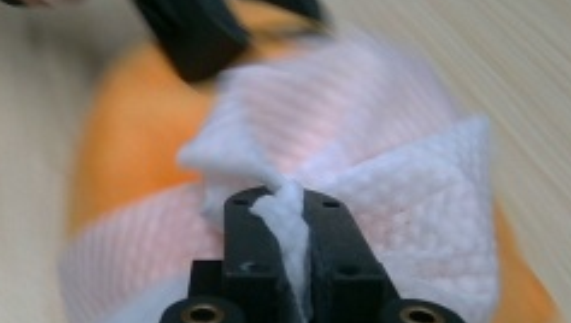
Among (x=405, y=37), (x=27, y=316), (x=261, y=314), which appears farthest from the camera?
(x=405, y=37)

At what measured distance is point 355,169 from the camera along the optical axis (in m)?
0.121

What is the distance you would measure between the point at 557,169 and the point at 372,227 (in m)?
0.187

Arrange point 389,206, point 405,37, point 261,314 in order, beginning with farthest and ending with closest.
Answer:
point 405,37 → point 389,206 → point 261,314

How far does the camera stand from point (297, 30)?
0.171m

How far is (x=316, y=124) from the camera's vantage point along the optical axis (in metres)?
0.130

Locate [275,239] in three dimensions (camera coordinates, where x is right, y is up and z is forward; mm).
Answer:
(-2, -13, 87)

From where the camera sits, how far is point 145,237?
0.370 feet

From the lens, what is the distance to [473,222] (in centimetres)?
11.7

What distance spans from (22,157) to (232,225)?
163mm

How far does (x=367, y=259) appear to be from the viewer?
80 millimetres

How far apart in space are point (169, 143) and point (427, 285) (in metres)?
0.070

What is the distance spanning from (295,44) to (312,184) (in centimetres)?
5.7

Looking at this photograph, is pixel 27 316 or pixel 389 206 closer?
pixel 389 206

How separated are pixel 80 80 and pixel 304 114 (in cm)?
16.5

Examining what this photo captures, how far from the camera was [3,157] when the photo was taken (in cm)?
21.5

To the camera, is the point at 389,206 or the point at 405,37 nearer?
the point at 389,206

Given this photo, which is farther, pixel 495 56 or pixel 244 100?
pixel 495 56

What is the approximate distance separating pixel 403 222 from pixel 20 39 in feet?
0.770

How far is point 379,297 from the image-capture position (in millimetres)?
75

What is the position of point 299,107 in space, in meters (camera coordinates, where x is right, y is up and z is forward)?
(0.003, 0.013, 0.131)

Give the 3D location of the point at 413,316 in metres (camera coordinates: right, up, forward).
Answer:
(0.017, -0.021, 0.071)

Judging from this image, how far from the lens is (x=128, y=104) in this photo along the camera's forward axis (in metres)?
0.143
